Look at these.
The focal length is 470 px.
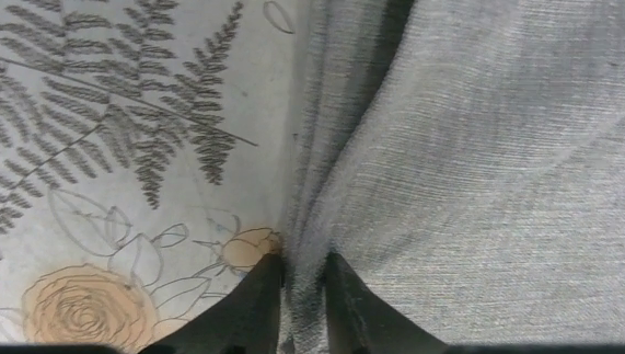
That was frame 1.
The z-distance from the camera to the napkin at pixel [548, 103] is 0.143 meters.
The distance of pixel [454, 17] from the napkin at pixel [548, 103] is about 0.040 meters.
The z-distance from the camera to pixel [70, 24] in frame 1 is 0.118 meters.
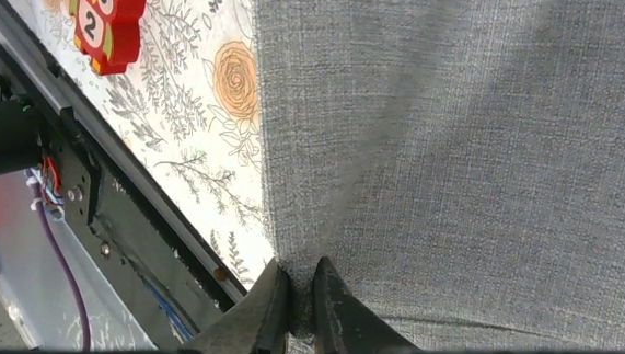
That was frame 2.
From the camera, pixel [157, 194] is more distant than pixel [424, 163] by 0.183 meters.
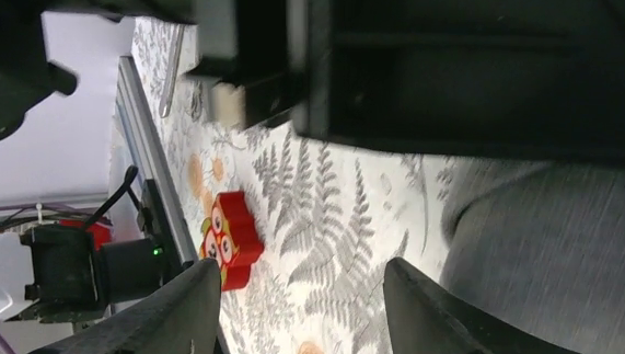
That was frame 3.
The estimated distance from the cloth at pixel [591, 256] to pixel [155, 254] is 0.422 meters.
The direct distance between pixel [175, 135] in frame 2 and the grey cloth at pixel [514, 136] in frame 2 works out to 0.209 meters.
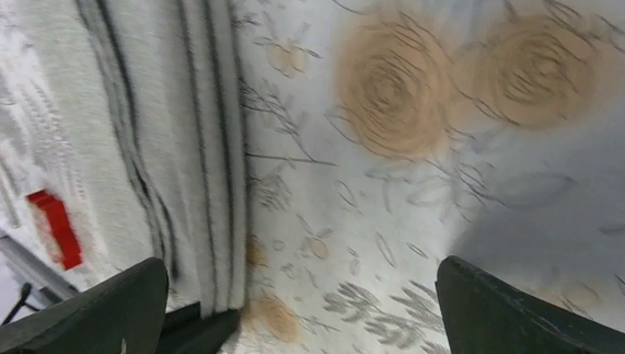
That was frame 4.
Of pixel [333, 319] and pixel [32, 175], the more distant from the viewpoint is pixel [32, 175].
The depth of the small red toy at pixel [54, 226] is 0.416 meters.
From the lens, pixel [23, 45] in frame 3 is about 0.161 meters away.
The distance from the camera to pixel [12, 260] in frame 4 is 0.702 meters.
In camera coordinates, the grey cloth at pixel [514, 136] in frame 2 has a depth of 0.158 meters.
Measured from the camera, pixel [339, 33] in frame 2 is 0.138 meters away.
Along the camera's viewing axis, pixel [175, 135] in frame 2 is 0.300 meters out.
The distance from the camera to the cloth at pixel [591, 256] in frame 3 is 0.130 meters.
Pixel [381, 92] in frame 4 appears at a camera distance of 0.147 meters.
